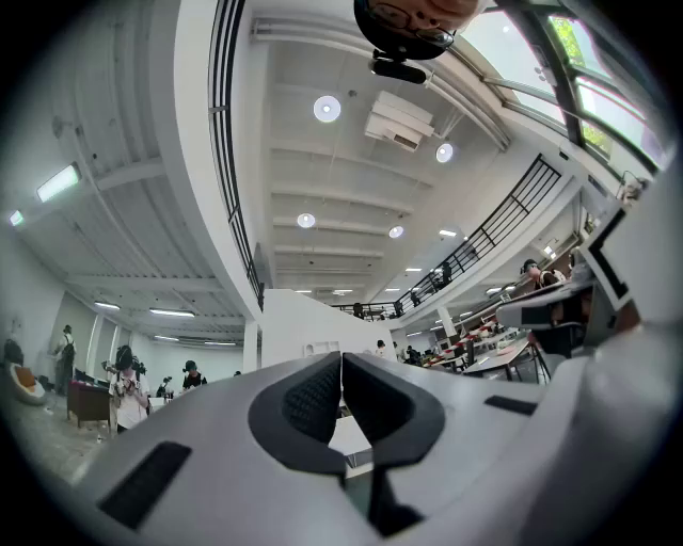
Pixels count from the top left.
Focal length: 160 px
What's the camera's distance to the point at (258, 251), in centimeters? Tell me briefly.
The point at (258, 251) has a depth from the camera of 587.8cm.
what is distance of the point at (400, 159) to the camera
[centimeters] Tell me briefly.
The estimated depth of the point at (400, 159) from the camera is 466.4cm.
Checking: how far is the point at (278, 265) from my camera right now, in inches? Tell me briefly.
In camera coordinates, the point at (278, 265) has a depth of 335.9in.
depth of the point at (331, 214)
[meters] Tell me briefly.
The point at (331, 214) appears at a camera distance of 6.645m.
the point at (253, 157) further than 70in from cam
yep
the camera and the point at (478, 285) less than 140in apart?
nope
